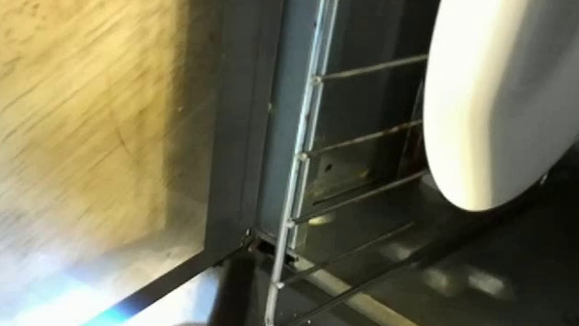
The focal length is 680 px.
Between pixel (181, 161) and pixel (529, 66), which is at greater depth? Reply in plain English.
Pixel (181, 161) is deeper.
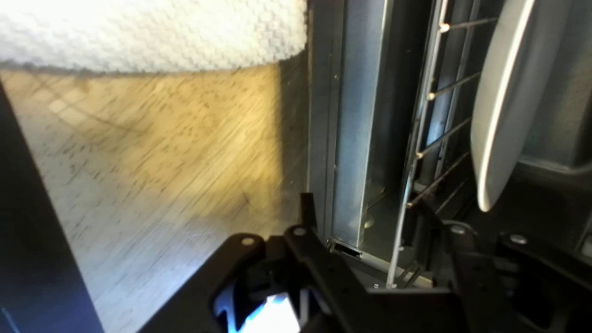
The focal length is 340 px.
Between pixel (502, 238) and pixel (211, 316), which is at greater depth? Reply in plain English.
Pixel (502, 238) is deeper.
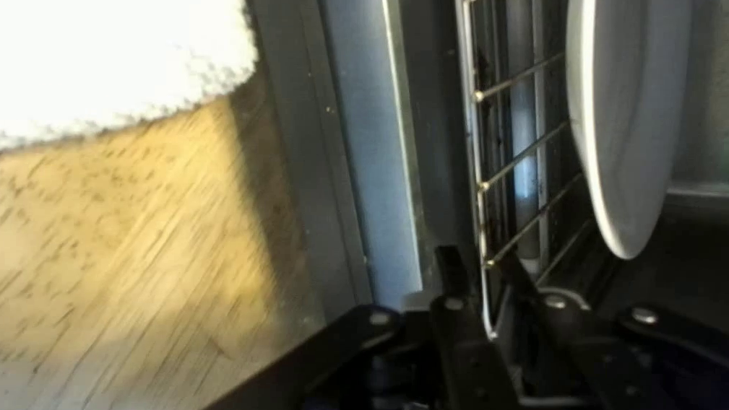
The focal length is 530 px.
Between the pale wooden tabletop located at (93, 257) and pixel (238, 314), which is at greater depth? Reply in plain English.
Pixel (238, 314) is deeper.
